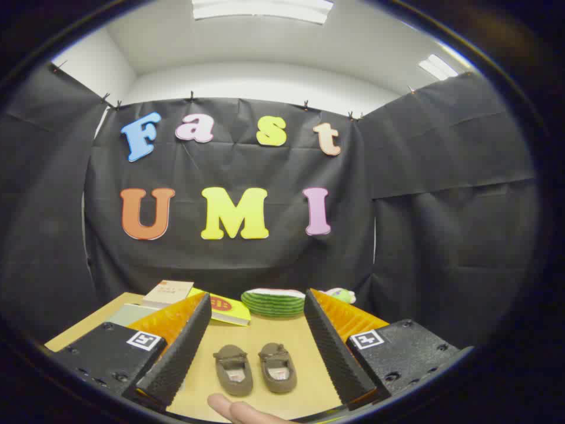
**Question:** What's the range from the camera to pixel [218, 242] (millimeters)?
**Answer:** About 992 mm.

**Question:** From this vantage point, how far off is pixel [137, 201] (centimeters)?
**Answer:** The depth is 88.7 cm.

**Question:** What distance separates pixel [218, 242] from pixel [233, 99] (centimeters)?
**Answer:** That's roughly 118.2 cm.

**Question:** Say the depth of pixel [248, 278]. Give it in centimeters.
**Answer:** Pixel [248, 278] sits about 99.7 cm away.

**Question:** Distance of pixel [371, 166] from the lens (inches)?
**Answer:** 50.8 in from the camera.

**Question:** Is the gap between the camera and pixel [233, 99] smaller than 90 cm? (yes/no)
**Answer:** No

